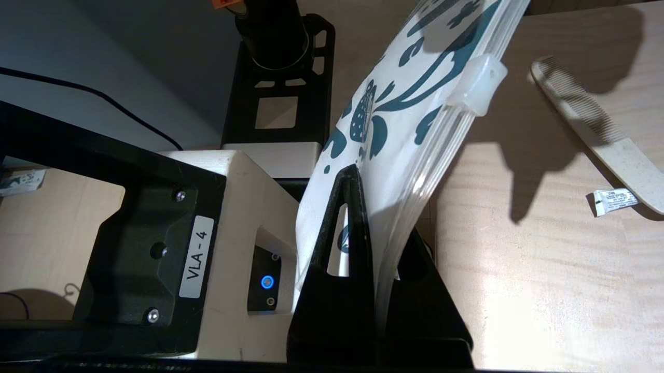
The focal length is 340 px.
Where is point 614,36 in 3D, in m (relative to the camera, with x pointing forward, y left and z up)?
(0.297, -0.251, 0.132)

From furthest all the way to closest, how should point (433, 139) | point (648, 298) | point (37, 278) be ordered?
point (37, 278) → point (648, 298) → point (433, 139)

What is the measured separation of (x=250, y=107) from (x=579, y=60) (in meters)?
0.385

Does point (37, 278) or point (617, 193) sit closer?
point (617, 193)

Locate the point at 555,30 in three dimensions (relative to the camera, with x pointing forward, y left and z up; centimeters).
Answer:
(31.3, -20.9, 14.5)

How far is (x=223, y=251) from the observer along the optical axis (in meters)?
0.181

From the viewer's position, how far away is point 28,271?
1.291 meters

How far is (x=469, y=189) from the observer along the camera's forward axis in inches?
11.18

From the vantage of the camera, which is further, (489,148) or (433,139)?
(489,148)

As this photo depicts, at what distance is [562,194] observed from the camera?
0.861ft

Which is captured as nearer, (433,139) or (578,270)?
(433,139)

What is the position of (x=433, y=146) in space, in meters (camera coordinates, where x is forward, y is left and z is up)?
(0.073, -0.022, 0.008)

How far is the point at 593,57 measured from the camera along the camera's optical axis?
0.295 meters

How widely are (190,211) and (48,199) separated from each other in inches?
66.22

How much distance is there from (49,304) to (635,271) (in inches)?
63.81

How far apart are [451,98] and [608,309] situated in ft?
0.827

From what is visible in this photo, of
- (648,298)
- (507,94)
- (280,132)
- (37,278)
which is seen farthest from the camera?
(37,278)

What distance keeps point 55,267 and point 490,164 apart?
1.575m

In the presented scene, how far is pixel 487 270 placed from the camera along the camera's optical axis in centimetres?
25.8

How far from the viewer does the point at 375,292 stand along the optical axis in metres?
0.072

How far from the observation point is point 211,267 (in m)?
0.170

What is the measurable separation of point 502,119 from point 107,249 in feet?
1.002

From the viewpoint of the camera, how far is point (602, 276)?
0.237 metres
